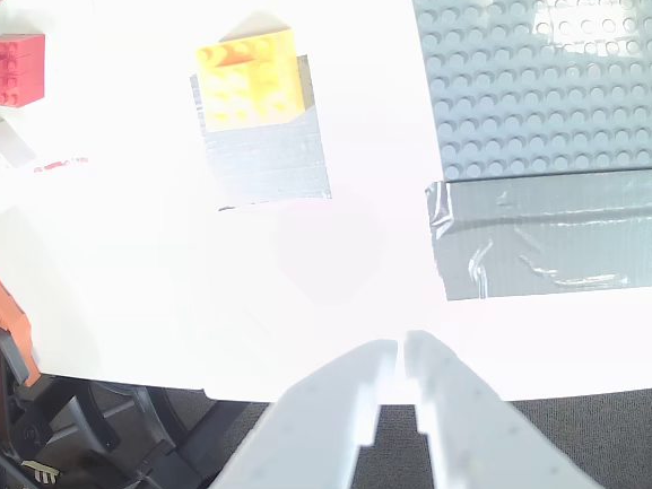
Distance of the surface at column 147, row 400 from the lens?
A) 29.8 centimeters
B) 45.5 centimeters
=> B) 45.5 centimeters
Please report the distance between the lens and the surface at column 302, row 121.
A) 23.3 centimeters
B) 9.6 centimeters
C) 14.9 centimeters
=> A) 23.3 centimeters
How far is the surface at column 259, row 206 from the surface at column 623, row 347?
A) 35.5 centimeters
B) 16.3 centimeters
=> B) 16.3 centimeters
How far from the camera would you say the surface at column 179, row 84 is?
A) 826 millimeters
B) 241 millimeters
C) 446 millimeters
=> B) 241 millimeters
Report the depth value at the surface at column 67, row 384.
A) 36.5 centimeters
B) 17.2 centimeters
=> A) 36.5 centimeters
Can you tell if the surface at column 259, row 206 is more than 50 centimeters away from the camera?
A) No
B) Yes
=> A) No
